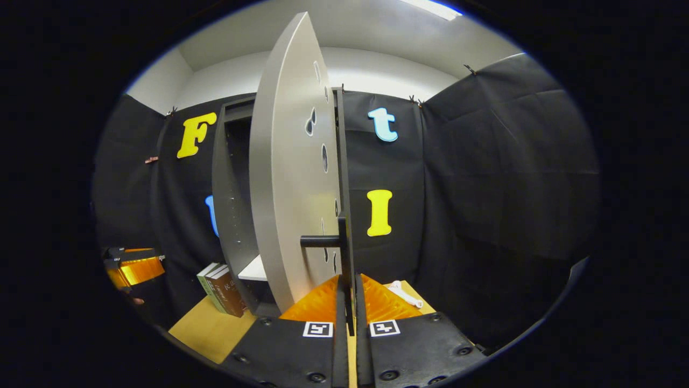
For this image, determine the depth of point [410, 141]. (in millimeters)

About 741 millimeters.

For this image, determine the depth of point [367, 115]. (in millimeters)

About 685 millimeters.

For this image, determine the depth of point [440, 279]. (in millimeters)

About 685 millimeters.

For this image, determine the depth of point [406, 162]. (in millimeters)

About 744 millimeters.

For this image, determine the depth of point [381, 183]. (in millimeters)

About 727 millimeters.

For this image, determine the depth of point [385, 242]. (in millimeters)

About 763 millimeters.

